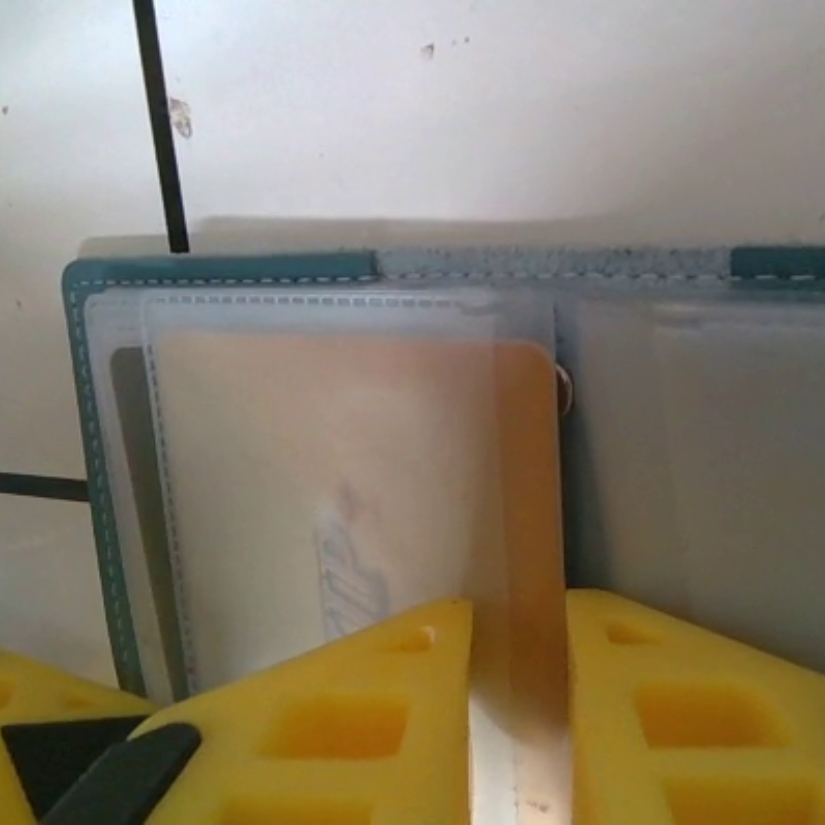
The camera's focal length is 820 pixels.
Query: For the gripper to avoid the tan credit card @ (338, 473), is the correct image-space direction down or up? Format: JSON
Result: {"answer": "down"}
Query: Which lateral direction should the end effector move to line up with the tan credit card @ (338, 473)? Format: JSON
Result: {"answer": "left"}
